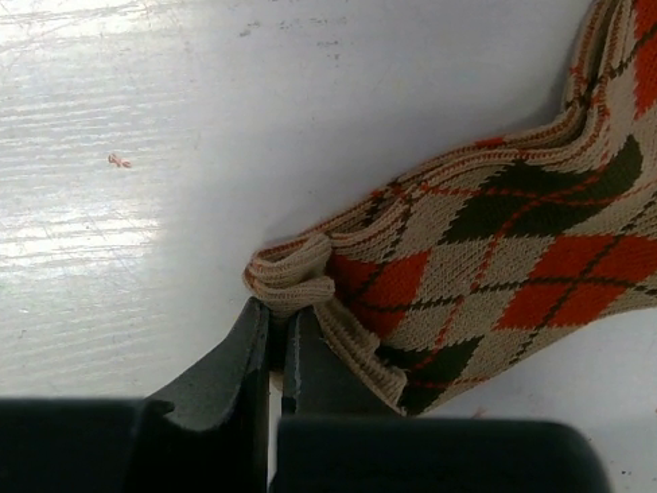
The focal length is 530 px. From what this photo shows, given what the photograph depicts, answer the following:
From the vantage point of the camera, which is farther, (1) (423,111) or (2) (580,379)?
(2) (580,379)

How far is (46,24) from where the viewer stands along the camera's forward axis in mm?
123

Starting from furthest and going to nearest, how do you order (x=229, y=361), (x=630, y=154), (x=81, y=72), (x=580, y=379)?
(x=580, y=379), (x=630, y=154), (x=81, y=72), (x=229, y=361)

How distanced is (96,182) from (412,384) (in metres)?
0.112

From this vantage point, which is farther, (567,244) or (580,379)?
(580,379)

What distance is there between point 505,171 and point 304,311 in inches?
2.67

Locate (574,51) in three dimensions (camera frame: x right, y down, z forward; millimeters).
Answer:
(66, -52, 143)

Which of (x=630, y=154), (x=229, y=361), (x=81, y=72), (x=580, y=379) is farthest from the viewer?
(x=580, y=379)

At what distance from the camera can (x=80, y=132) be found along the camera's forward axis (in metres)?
0.134

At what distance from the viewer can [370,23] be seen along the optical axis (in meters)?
0.134

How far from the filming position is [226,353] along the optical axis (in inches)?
3.95

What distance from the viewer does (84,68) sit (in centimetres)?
12.8

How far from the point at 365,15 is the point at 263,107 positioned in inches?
1.36

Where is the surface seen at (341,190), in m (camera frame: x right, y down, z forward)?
(0.004, -0.016, 0.151)

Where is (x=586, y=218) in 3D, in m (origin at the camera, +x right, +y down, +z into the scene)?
(0.074, -0.008, 0.154)

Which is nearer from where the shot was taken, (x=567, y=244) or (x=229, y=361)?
(x=229, y=361)

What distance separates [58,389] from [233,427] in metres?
0.127

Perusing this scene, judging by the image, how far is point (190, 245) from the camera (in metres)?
0.151

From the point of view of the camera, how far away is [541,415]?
0.646 feet

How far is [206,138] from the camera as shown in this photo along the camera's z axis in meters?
0.140

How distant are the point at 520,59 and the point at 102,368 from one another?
153 millimetres

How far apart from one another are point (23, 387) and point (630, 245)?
192 mm

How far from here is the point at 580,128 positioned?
14.6cm
